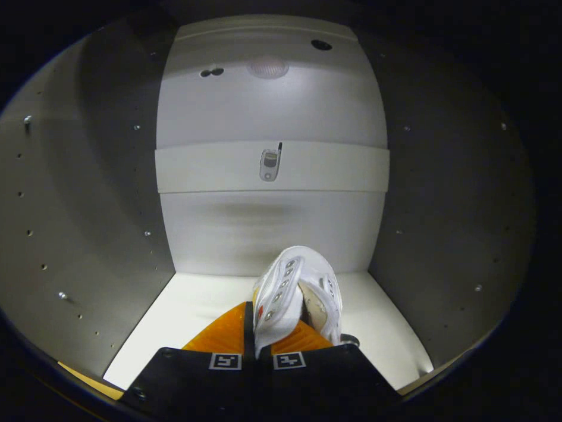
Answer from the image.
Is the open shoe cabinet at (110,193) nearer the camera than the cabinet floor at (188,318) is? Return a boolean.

true

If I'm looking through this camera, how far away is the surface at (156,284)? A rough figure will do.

23 cm

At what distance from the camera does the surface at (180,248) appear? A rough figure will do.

28 cm

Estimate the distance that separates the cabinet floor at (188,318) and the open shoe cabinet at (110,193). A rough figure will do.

20 cm

